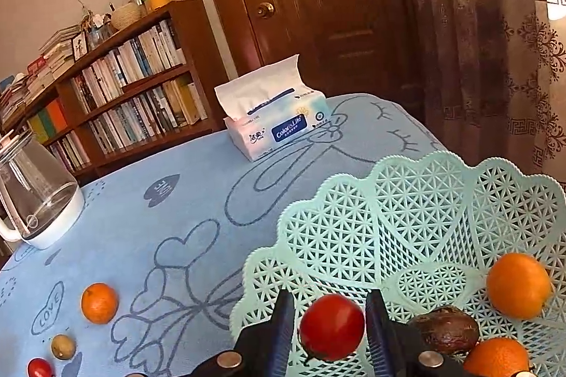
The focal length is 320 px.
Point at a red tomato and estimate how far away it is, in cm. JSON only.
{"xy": [332, 333], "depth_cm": 10.4}
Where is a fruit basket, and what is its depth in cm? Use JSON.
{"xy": [435, 212], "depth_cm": 22.5}
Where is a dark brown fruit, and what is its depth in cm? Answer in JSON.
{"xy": [445, 329], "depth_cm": 14.0}
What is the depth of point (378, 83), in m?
1.240
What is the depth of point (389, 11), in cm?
104.5
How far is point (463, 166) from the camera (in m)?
0.214
